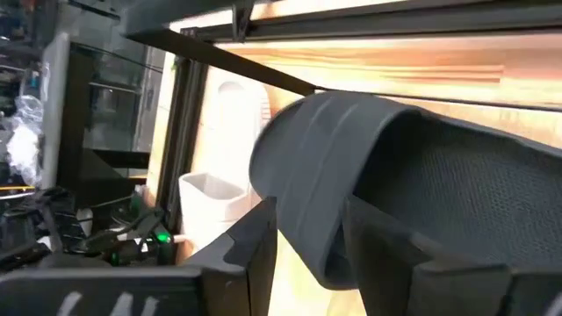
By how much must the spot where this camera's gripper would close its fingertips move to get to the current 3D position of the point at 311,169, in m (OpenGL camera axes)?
(0.002, 0.013, -0.038)

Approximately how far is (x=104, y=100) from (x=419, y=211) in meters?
3.562

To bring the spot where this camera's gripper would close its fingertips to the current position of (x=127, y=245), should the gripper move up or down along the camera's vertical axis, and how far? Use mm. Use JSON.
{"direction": "down", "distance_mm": 116}

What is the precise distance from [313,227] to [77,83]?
2.532 ft

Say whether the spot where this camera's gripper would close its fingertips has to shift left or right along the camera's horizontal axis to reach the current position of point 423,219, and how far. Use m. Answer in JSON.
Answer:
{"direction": "right", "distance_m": 0.066}

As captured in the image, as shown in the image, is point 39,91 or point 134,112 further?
point 134,112

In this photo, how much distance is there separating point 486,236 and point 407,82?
0.370 feet

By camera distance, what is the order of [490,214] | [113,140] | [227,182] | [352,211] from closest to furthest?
[352,211] → [490,214] → [227,182] → [113,140]

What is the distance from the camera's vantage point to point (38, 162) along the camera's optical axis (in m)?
0.728

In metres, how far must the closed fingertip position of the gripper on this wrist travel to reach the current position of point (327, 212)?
0.022

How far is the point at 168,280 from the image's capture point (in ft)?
0.115

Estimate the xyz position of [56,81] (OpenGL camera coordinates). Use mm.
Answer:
(-545, 184, -669)

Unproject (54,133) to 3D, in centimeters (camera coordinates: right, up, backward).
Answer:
(-54.6, 5.9, -66.6)

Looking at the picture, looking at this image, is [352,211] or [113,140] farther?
[113,140]

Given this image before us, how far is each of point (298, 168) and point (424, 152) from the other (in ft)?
0.234

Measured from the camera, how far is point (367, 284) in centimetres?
8.2

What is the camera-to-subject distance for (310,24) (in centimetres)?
26.8

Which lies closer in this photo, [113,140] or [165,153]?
[165,153]

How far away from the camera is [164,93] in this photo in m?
0.547

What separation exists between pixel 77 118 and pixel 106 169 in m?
0.202

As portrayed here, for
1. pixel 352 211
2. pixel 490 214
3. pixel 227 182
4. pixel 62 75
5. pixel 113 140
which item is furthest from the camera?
pixel 113 140

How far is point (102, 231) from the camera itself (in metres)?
0.436

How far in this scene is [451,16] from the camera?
0.578 ft

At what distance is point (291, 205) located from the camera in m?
0.153

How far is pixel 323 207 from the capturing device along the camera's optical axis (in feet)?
0.433

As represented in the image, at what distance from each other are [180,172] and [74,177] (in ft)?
1.441

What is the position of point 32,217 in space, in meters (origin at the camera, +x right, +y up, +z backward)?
(-0.438, -0.101, -0.486)
